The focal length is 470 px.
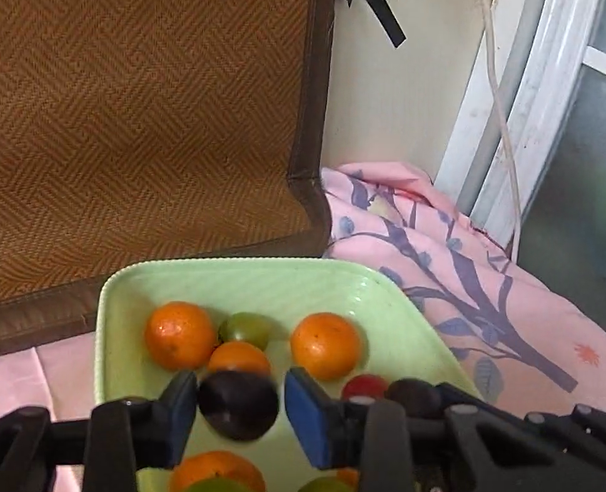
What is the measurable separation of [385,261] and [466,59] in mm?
300

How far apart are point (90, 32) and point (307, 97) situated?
185 millimetres

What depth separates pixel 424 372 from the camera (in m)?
0.240

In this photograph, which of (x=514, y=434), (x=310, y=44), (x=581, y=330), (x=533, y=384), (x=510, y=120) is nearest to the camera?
(x=514, y=434)

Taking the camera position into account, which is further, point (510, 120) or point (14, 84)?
point (510, 120)

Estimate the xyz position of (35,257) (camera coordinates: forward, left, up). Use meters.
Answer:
(0.283, 0.183, -0.006)

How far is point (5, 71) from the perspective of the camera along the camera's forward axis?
0.738 ft

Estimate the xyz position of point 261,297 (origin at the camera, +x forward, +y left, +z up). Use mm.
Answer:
(273, 25, -30)

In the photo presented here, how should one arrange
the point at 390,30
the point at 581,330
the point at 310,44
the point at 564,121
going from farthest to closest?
the point at 564,121
the point at 390,30
the point at 581,330
the point at 310,44

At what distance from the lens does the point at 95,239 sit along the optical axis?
0.309 m

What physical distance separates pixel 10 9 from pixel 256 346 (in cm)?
24.6

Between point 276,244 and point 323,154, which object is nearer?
point 276,244

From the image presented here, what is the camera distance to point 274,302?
277 mm

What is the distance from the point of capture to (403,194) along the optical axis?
1.606 ft

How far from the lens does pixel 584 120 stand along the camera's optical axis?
1.484 feet

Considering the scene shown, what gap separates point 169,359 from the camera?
0.761ft

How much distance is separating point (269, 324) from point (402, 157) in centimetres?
33.4

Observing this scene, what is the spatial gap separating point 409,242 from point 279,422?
0.794 ft

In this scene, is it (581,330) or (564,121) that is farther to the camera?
(564,121)

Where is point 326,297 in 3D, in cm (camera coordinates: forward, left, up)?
(28.8, -1.5, -3.2)

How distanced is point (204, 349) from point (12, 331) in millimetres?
120

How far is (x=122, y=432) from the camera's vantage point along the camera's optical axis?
8.2 centimetres

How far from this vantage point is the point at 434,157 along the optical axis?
58.5 cm
